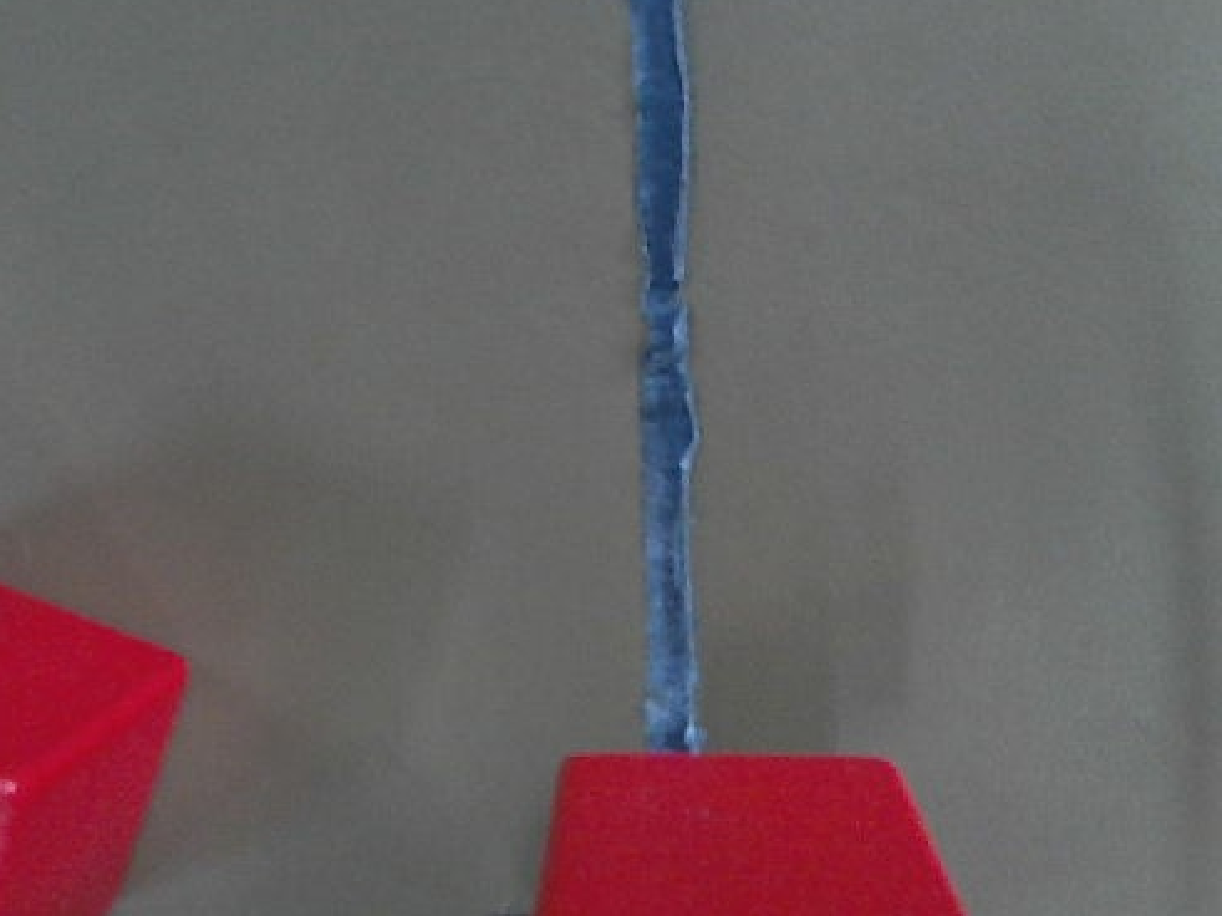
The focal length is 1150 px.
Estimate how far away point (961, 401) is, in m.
0.181
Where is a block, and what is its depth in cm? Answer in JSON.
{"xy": [683, 859], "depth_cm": 13.7}
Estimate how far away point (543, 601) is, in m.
0.189
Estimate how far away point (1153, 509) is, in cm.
18.0
